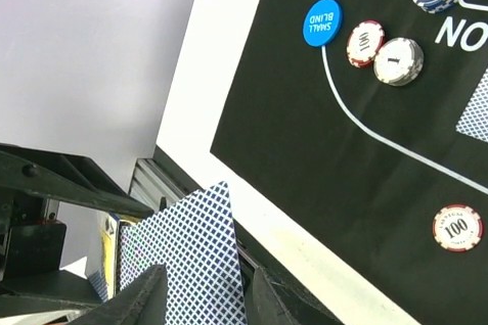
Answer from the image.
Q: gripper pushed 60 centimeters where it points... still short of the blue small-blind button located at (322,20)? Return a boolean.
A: false
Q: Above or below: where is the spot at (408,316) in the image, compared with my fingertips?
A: The spot at (408,316) appears below the fingertips in the image.
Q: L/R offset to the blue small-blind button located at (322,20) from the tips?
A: My estimate is 0.119 meters to the right.
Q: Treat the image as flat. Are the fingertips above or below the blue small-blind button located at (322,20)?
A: In the image, the fingertips are below the blue small-blind button located at (322,20).
